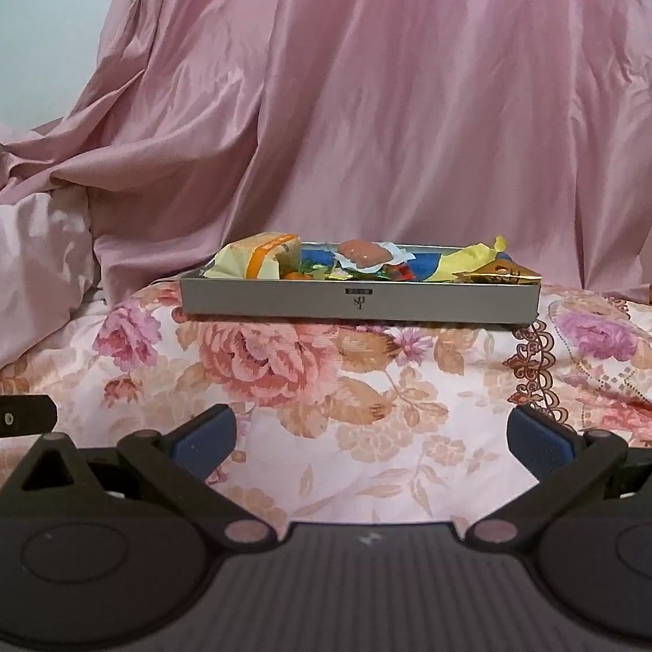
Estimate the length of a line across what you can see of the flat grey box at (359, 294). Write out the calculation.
Real span ≈ 3.6 cm
Endpoints: (358, 320), (360, 281)
Apparent span = √((360 - 358)² + (320 - 281)²) = 39 px
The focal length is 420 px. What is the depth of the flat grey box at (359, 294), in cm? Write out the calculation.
Distance from the camera = focal length · real span / apparent span = 420 · 3.6 / 39 = 38.8 cm
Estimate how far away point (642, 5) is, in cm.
49.8
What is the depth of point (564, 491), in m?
0.064
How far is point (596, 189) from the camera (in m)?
0.650
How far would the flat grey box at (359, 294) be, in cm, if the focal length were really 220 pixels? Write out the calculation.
Distance from the camera = focal length · real span / apparent span = 220 · 3.6 / 39 = 20.3 cm
